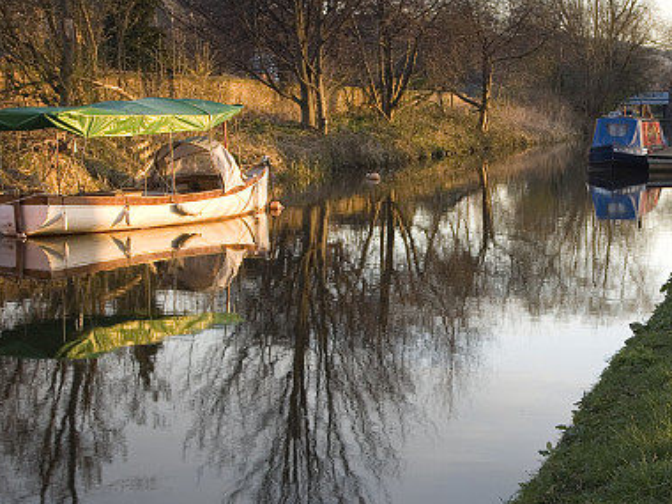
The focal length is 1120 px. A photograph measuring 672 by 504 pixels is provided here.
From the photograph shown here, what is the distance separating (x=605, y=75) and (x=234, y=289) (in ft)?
192

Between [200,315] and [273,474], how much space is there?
648 centimetres

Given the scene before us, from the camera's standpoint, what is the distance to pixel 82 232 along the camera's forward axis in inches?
909

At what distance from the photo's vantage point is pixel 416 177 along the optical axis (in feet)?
130

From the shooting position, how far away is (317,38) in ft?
144

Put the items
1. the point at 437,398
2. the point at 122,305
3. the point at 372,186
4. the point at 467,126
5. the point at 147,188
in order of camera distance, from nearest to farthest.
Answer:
1. the point at 437,398
2. the point at 122,305
3. the point at 147,188
4. the point at 372,186
5. the point at 467,126

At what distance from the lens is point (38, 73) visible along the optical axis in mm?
31976

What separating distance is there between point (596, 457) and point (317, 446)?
296 cm

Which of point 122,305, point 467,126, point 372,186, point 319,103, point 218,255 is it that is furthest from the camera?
point 467,126

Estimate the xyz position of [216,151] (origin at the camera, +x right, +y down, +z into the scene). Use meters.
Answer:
(-2.70, -2.30, 26.39)

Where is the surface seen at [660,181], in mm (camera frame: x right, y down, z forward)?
(11409, -2515, 38793)

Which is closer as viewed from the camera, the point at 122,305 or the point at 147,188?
the point at 122,305

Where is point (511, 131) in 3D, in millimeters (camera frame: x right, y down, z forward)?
(9700, -6645, 61688)

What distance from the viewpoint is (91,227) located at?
22.9m

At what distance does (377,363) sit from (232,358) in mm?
1662

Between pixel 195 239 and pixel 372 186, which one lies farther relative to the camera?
pixel 372 186

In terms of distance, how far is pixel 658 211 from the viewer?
2832 cm

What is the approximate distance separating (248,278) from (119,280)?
199 centimetres

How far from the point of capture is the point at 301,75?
43.9 m

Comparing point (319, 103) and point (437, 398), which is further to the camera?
point (319, 103)

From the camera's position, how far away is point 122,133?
913 inches

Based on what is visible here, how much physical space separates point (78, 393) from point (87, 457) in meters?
2.05

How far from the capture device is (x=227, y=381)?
38.5 ft
